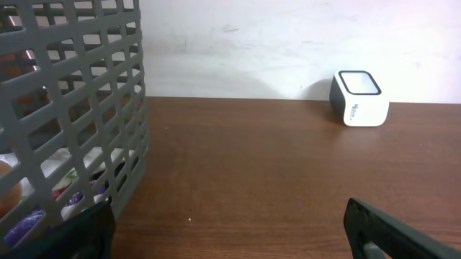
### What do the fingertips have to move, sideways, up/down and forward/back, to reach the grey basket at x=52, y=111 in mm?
left: 118, up: 15 and forward: 73

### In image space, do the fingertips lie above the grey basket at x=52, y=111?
no

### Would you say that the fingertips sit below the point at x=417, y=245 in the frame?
no

